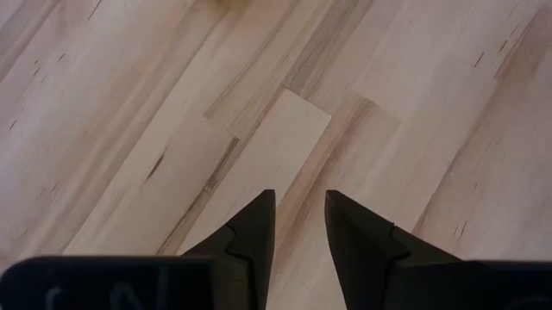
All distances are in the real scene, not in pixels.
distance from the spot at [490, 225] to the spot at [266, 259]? I get 20.3 centimeters.
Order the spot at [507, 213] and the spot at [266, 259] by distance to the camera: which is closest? That would be the spot at [266, 259].
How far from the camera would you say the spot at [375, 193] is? Depth: 20.5 centimeters.
